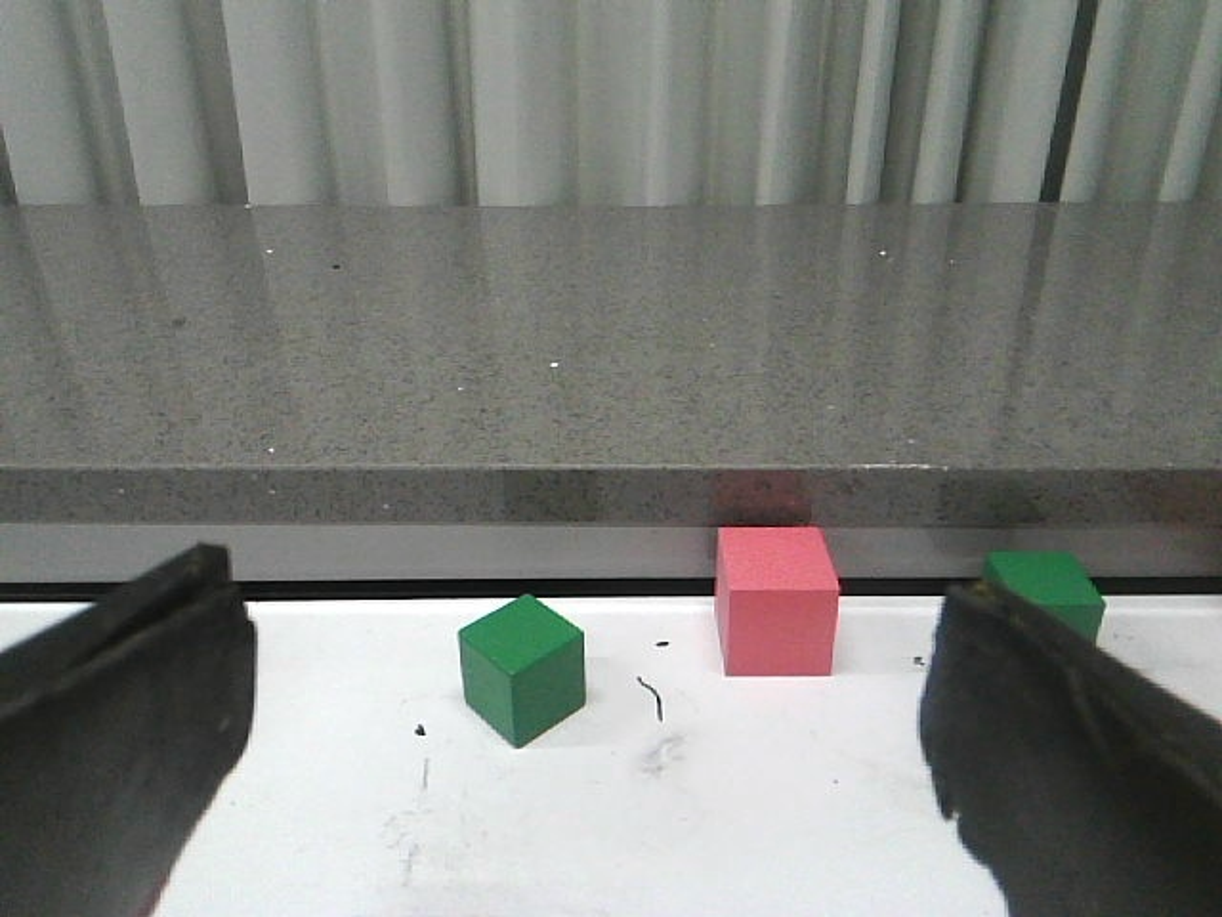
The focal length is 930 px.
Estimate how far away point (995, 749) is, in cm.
8.7
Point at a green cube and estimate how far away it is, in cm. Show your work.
Location: (524, 654)
Opposite edges: (469, 702), (579, 630)
Size in pixels = sqrt((579 - 469)^2 + (702 - 630)^2) = 131 px
Actual size: about 7.1 cm
Depth = focal length * actual size / size in pixels = 930 * 7.1 / 131 = 50.4 cm
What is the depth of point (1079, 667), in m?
0.077
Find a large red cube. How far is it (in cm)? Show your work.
Location: (778, 587)
Opposite edges: (778, 528), (778, 675)
Size in pixels = 675 - 528 = 147 px
Actual size: about 8.2 cm
Depth = focal length * actual size / size in pixels = 930 * 8.2 / 147 = 51.9 cm
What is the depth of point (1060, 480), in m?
0.546
